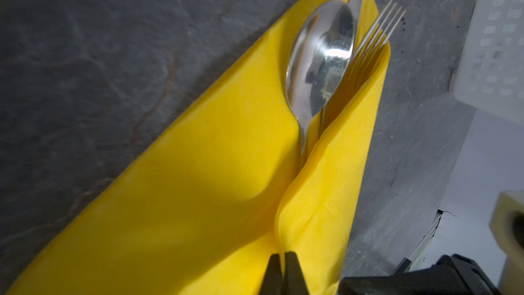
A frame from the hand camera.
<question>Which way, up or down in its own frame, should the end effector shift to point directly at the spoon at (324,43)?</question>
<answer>It's up in the gripper's frame.</answer>
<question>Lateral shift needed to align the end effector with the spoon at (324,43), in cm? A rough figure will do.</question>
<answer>Estimate: 2 cm right.</answer>
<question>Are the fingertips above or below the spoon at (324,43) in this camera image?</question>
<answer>In the camera image, the fingertips are below the spoon at (324,43).</answer>
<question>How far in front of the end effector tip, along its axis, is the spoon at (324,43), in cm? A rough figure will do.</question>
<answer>Still 3 cm.</answer>
